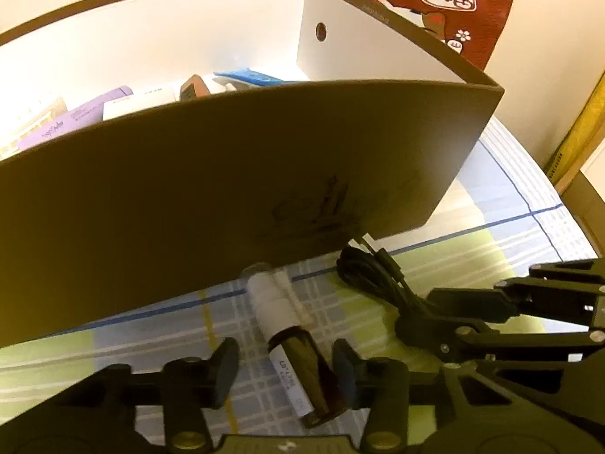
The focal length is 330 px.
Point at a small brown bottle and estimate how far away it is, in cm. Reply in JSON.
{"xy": [309, 382], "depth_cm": 13.2}
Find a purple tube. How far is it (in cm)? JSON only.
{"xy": [88, 114], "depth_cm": 21.8}
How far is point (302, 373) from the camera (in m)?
0.13
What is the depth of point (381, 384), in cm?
8.7
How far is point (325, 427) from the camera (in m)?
0.15
